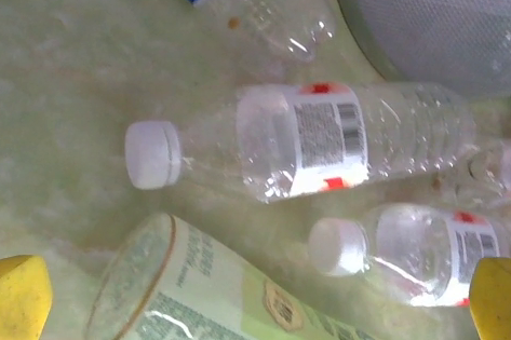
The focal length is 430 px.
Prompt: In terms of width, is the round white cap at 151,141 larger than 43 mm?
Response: No

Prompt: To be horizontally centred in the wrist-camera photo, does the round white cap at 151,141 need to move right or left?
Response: Right

